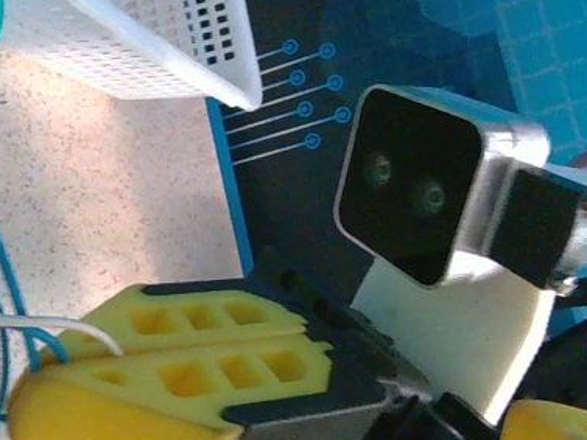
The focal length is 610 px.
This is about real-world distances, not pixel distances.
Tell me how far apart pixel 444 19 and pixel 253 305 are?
56.3 cm

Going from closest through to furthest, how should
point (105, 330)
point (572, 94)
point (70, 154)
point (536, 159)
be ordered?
point (105, 330), point (536, 159), point (70, 154), point (572, 94)

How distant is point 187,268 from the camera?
51.2 cm

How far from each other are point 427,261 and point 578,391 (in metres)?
0.08

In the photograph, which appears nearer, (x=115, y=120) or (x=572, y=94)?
(x=115, y=120)

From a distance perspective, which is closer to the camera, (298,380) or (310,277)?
(298,380)

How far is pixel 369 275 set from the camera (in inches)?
7.29

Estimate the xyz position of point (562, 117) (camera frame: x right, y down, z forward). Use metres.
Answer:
(0.255, -0.098, 0.604)

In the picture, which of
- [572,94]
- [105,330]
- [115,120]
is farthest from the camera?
[572,94]

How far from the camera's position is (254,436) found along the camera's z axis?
10.7cm

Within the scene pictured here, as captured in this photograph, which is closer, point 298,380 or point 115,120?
point 298,380

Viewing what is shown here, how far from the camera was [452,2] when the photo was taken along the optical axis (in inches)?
24.87

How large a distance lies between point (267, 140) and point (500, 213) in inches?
21.94

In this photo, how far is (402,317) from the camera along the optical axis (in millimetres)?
173

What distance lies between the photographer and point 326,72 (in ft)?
2.19

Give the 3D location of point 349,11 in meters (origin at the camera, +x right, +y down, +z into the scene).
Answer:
(0.060, -0.226, 0.662)

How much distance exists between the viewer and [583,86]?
0.60 m

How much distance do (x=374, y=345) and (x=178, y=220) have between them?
0.39 m

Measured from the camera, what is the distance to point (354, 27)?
661 millimetres

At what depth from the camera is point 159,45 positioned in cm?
30.5

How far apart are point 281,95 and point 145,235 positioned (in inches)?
11.42

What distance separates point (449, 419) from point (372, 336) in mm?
26

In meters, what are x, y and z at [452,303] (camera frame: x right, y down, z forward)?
(0.040, 0.022, 0.161)
